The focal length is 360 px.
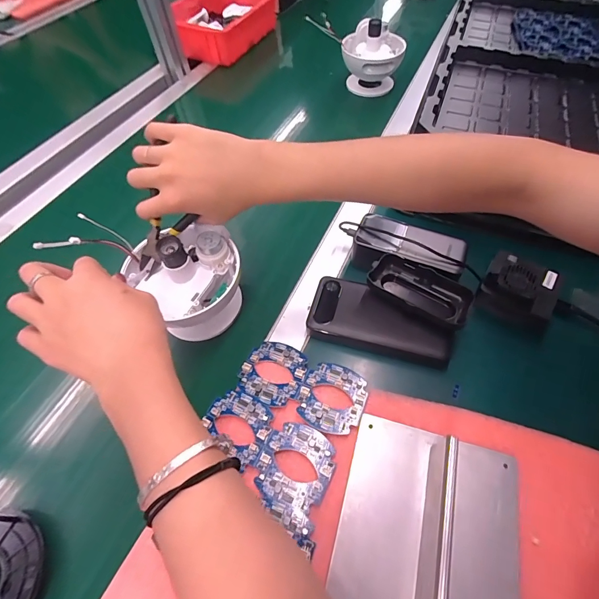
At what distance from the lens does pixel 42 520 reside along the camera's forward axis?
0.354m

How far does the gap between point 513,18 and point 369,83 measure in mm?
279

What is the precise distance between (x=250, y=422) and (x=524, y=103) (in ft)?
1.812

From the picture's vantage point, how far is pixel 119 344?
0.858ft

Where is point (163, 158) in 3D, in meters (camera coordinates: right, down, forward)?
(-0.119, -0.126, 0.322)

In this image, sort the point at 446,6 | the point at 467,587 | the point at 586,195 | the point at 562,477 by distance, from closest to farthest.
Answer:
the point at 586,195 → the point at 467,587 → the point at 562,477 → the point at 446,6

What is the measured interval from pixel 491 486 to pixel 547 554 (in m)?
0.060

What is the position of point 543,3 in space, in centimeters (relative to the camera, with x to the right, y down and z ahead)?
(45.9, -55.7, 61.0)

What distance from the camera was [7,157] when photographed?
43.71 inches

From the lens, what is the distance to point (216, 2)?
0.833 m

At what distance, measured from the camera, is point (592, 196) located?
23.9 centimetres

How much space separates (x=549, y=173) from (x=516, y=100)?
32.6 centimetres

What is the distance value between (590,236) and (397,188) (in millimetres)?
146

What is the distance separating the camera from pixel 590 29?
0.570 metres

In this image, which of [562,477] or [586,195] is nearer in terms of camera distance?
[586,195]

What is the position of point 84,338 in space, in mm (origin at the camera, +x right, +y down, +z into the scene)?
(-149, 26, 268)

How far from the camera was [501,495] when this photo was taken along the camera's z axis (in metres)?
0.310

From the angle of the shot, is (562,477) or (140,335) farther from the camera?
(562,477)

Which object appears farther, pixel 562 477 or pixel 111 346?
pixel 562 477

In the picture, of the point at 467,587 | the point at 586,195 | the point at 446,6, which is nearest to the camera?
the point at 586,195

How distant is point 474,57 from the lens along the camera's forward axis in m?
0.521

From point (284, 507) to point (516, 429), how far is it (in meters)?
0.224

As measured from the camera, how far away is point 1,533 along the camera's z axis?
0.332 metres
